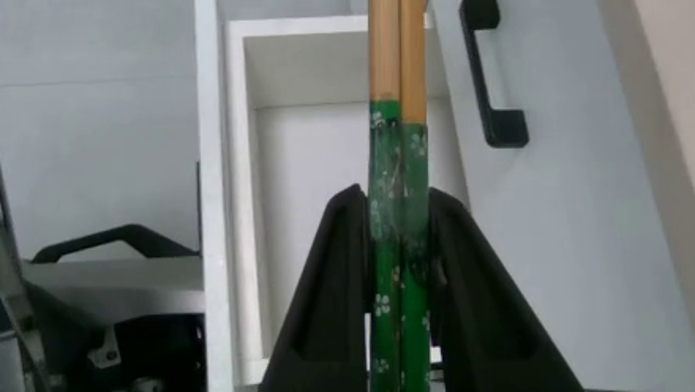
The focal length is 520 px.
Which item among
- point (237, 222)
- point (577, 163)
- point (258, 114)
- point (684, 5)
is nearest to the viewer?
point (684, 5)

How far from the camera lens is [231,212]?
40.6 centimetres

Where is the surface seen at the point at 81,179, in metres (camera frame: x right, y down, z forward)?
(-0.449, -0.027, 0.878)

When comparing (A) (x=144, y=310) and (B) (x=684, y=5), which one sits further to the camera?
(A) (x=144, y=310)

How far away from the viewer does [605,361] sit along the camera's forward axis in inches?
8.83

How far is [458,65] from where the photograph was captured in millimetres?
370

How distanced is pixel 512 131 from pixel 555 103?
35 millimetres

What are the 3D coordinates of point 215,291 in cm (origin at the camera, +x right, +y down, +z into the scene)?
(-9.2, 6.7, 35.9)

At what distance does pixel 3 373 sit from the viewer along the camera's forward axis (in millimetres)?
276

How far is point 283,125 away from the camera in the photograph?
57.6cm

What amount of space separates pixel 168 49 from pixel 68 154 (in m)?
0.252

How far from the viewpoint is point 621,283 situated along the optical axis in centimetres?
21.0

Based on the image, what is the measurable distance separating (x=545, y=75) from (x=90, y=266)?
1.941 ft

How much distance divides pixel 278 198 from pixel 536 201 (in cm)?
32.9

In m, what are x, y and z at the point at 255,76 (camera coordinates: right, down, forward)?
(-0.092, -0.117, 0.517)

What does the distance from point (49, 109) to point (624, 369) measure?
0.981 meters

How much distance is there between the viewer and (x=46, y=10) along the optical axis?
0.983 m

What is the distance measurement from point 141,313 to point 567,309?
1.728 ft

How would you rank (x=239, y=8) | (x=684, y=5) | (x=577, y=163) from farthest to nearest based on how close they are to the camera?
(x=239, y=8)
(x=577, y=163)
(x=684, y=5)

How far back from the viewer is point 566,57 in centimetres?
23.9

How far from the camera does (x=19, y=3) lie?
989 millimetres

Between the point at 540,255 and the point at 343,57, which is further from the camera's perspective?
the point at 343,57

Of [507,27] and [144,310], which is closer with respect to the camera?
[507,27]
